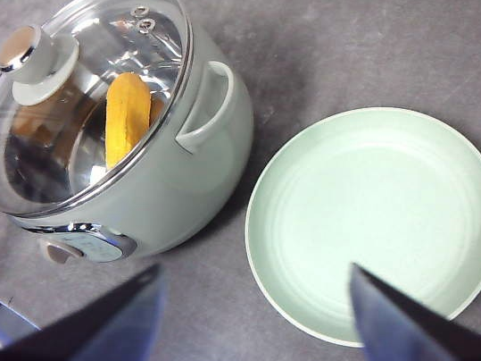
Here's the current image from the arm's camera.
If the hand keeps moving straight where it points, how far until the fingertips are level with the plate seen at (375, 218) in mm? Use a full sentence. The plate seen at (375, 218) lies ahead of the gripper tips, along the gripper axis, by 193 mm.
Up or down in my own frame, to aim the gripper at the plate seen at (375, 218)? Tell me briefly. You'd move down.
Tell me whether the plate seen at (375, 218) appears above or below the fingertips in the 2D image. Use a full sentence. In the 2D image, the plate seen at (375, 218) is above the fingertips.
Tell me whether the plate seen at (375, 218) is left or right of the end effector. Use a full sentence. The lateral correction needed for the plate seen at (375, 218) is to the right.
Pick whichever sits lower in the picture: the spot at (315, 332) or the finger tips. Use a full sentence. The spot at (315, 332) is lower in the picture.
